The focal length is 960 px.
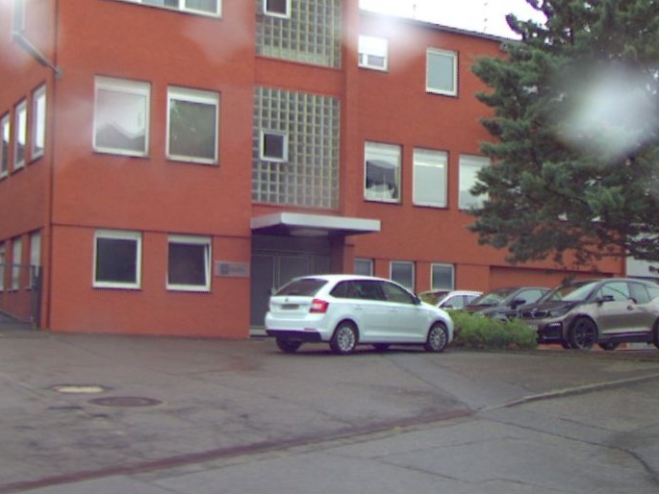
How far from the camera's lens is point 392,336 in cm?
1844

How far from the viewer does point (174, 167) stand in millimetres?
21605

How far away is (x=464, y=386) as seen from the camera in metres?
11.2

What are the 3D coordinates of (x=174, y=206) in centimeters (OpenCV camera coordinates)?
(-355, -91, 2154)

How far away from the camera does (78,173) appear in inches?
801

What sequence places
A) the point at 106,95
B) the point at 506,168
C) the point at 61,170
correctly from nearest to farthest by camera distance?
the point at 506,168 → the point at 61,170 → the point at 106,95

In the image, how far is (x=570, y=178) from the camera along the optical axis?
1549 cm

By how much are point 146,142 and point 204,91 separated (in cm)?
193

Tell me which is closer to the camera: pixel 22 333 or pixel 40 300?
pixel 22 333

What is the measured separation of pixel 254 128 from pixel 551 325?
8.00 metres

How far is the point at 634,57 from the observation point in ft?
52.5

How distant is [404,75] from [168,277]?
1105 centimetres

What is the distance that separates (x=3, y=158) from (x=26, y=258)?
4459 mm

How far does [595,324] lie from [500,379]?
9549 mm

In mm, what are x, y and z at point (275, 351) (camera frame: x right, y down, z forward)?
(-981, 1782, 16898)

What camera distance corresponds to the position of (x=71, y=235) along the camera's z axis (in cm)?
2022

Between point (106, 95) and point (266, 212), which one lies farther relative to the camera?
point (106, 95)

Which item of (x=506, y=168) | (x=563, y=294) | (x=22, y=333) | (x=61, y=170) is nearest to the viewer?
(x=506, y=168)

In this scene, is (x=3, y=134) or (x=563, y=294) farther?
(x=3, y=134)

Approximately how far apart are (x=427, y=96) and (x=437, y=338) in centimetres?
1189

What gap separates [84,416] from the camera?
8.15 m

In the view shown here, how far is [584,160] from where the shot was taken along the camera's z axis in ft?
49.7

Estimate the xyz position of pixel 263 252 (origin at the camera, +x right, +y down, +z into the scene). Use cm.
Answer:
(-167, 13, 2341)
